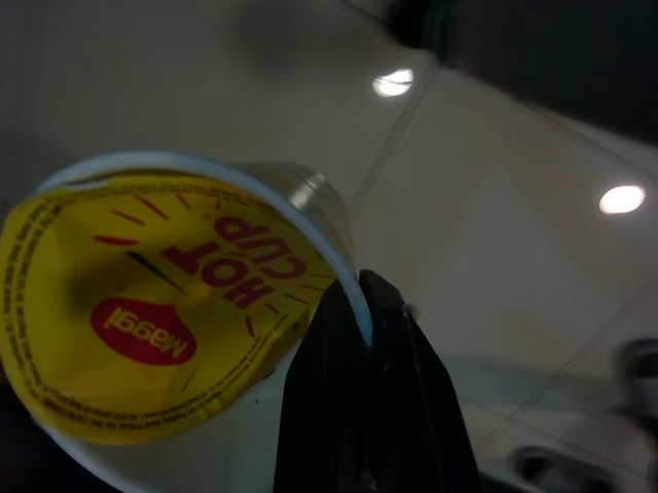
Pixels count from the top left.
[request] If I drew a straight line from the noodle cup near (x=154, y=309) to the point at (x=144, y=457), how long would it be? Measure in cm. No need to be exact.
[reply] 4
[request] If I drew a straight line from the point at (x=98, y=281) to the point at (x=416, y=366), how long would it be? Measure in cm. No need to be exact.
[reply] 8
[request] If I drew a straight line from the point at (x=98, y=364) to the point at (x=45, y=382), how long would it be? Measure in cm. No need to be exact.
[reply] 1
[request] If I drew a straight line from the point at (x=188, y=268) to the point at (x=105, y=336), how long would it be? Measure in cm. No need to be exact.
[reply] 3
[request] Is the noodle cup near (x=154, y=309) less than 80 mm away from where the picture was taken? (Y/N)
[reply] N
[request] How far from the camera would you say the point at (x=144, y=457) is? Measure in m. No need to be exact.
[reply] 0.10
